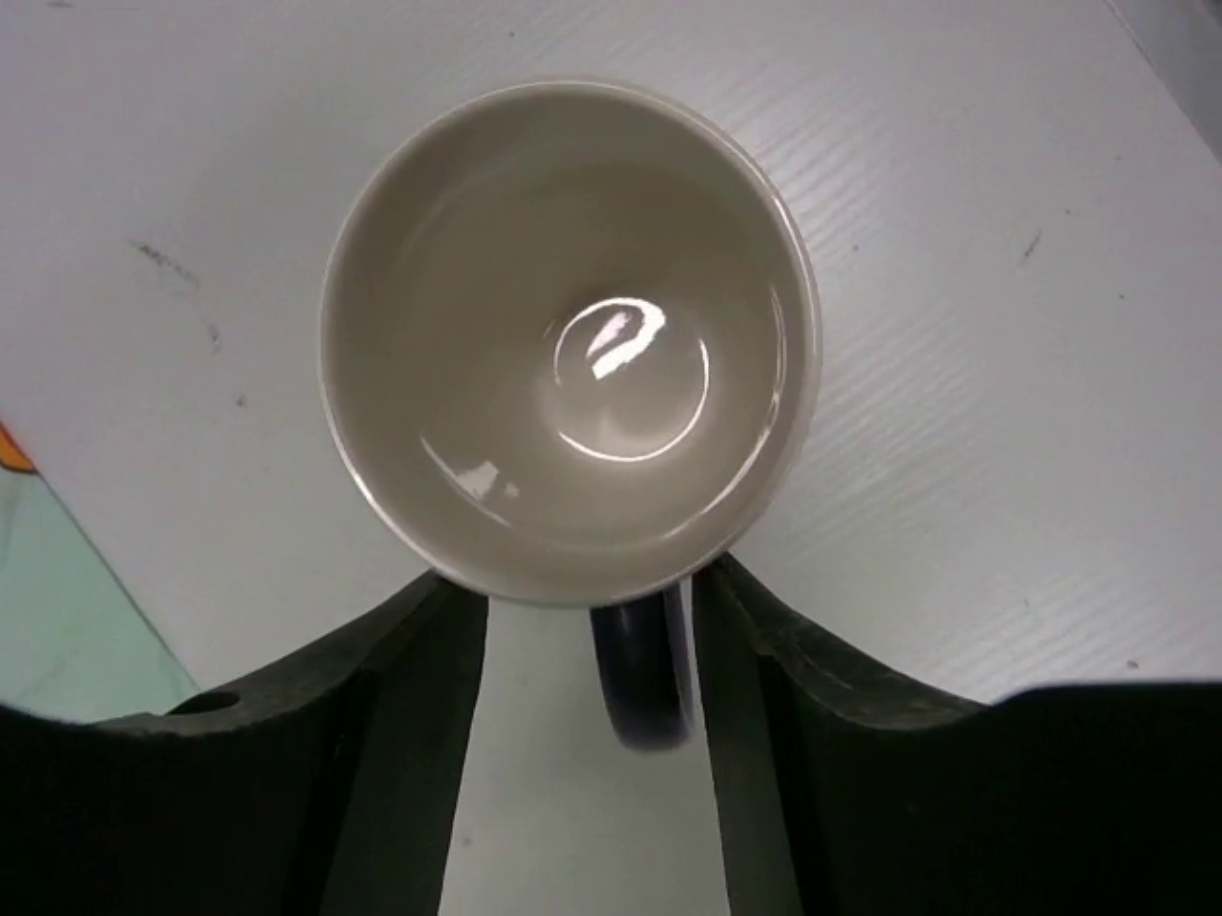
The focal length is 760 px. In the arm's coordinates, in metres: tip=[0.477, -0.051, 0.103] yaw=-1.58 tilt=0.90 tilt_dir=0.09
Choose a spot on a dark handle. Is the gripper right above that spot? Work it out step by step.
Dark handle: pixel (640, 678)
Spot straight below the gripper: (588, 561)
Offset right in the picture ≈ 0.011 m
Offset up in the picture ≈ -0.020 m
Picture right, in the arm's axes = (cos(yaw), sin(yaw)) = (cos(-1.58), sin(-1.58)) = (-0.009, -1.000)
Picture up, in the arm's axes = (-sin(yaw), cos(yaw)) = (1.000, -0.009)
Move = offset right × picture right + offset up × picture up = 0.011 × (-0.009, -1.000) + (-0.020) × (1.000, -0.009) = (-0.020, -0.011) m
Goal = tip + move = (0.477, -0.051) + (-0.020, -0.011) = (0.457, -0.062) m
Length of the move = √((-0.020)² + (-0.011)²) = 0.023 m
Lined up (within 0.02 m)? 0.023 ≥ 0.02, so no
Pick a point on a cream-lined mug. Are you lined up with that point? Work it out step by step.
Cream-lined mug: pixel (571, 334)
Spot straight below the gripper: (588, 561)
Offset right in the picture ≈ -0.001 m
Offset up in the picture ≈ 0.045 m
Picture right, in the arm's axes = (cos(yaw), sin(yaw)) = (cos(-1.58), sin(-1.58)) = (-0.009, -1.000)
Picture up, in the arm's axes = (-sin(yaw), cos(yaw)) = (1.000, -0.009)
Move = offset right × picture right + offset up × picture up = -0.001 × (-0.009, -1.000) + 0.045 × (1.000, -0.009) = (0.045, 0.001) m
Goal = tip + move = (0.477, -0.051) + (0.045, 0.001) = (0.522, -0.050) m
Length of the move = √(0.045² + 0.001²) = 0.045 m
Lined up (within 0.02 m)? 0.045 ≥ 0.02, so no
